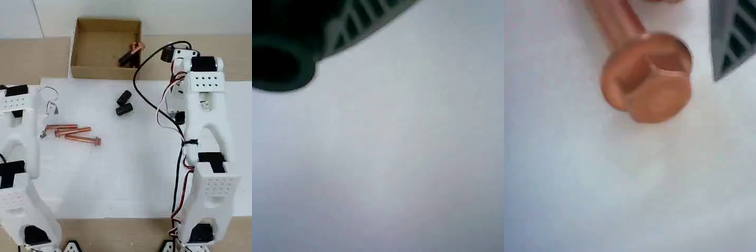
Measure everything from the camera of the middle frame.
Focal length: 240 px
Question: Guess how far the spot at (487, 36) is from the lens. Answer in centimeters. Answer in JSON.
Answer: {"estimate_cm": 16.6}

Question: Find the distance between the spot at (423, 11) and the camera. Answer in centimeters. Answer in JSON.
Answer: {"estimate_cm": 16.1}

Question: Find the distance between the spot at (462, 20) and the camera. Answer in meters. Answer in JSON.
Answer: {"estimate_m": 0.162}

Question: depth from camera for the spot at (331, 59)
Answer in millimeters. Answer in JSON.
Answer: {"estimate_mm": 177}

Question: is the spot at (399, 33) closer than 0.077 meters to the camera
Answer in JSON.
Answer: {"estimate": false}

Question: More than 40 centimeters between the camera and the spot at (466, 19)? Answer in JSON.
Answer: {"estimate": false}

